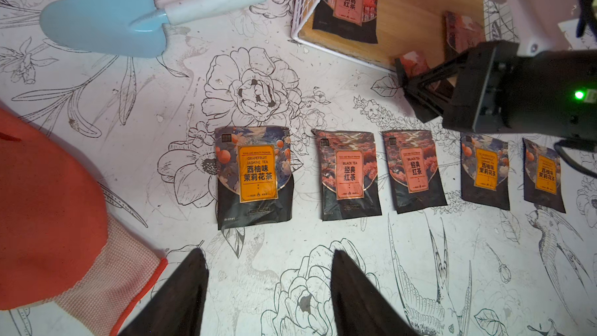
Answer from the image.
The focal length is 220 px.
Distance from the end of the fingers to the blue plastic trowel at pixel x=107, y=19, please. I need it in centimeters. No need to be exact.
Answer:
24 centimeters, roughly.
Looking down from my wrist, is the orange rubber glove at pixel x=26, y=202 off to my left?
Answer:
Yes
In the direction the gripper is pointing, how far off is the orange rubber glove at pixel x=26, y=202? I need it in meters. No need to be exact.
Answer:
Around 0.06 meters forward.
